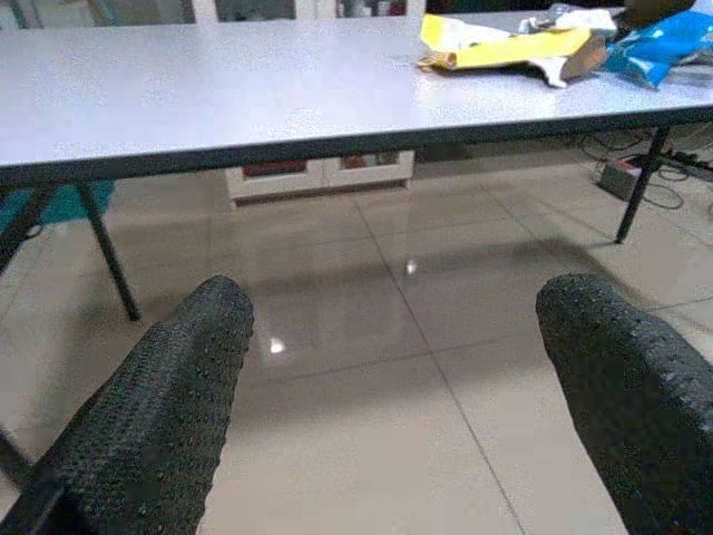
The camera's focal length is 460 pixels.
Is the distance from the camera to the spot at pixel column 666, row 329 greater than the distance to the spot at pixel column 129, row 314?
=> no
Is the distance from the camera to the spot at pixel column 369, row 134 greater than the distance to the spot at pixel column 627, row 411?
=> yes
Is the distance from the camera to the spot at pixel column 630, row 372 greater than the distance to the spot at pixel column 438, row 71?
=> no
